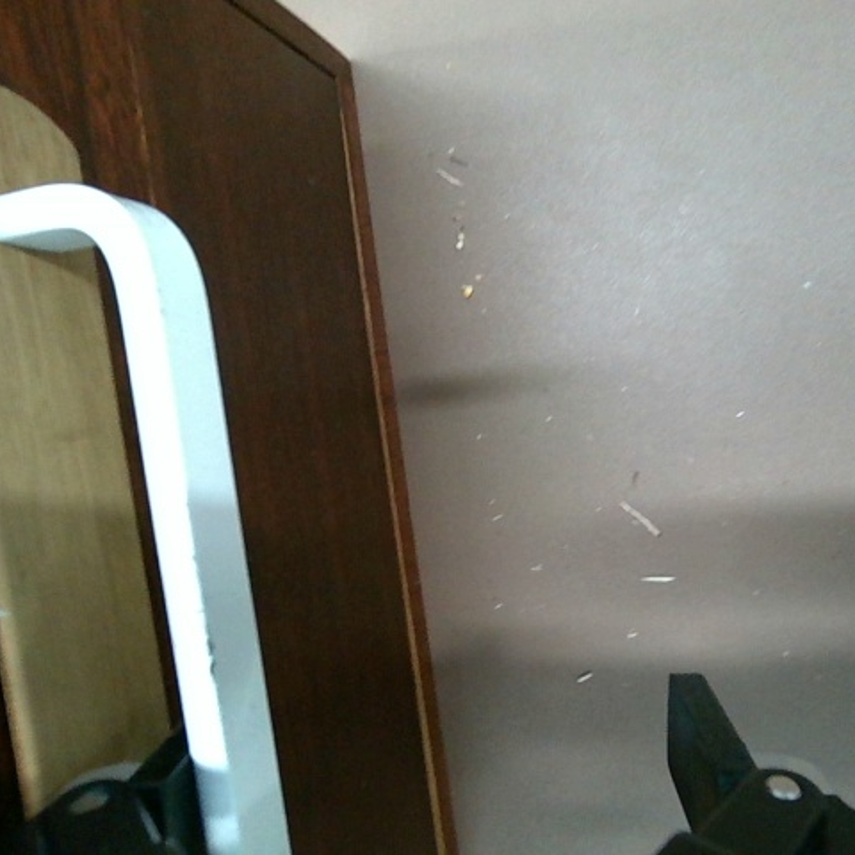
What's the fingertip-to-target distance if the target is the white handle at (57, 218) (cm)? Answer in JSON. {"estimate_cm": 12.9}
